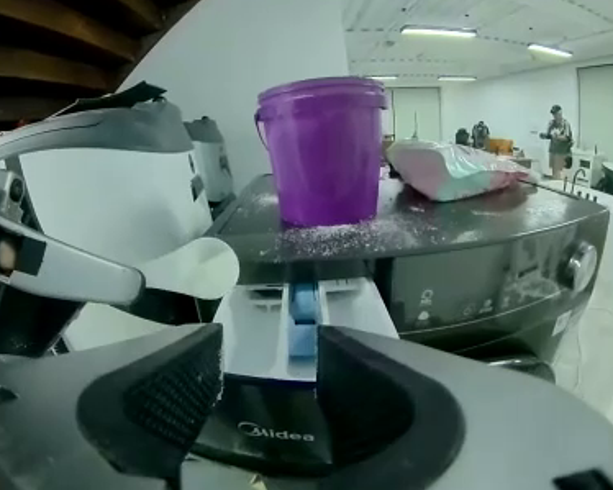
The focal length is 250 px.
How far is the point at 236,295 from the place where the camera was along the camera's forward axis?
271mm

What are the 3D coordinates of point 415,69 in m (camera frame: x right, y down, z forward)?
(2.321, -3.403, 4.120)

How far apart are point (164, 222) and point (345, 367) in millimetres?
454

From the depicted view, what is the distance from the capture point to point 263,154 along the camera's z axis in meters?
1.555

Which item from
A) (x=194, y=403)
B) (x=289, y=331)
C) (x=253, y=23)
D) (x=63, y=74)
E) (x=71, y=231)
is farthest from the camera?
(x=253, y=23)

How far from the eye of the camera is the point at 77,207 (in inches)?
12.29

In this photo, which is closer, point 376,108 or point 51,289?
point 51,289

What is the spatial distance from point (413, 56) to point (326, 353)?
5785 millimetres

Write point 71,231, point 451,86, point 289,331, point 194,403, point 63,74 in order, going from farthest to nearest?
point 451,86 → point 63,74 → point 71,231 → point 289,331 → point 194,403

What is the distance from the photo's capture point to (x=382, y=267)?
24.2 centimetres

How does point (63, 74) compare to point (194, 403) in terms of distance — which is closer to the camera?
point (194, 403)

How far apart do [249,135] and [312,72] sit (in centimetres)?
58.1

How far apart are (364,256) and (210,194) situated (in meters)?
1.056

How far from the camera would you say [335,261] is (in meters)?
0.234

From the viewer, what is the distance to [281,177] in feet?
0.982

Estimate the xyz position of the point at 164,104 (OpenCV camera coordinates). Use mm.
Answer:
(-329, -328, 462)

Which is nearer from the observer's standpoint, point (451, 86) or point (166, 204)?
point (166, 204)

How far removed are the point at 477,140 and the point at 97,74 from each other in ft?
19.518

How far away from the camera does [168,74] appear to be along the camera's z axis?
3.968 ft

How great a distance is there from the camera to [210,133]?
1.087 metres

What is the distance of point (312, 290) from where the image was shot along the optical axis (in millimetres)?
268

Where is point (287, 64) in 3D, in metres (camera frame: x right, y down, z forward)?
(-0.089, -1.130, 1.311)

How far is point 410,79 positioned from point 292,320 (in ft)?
19.162
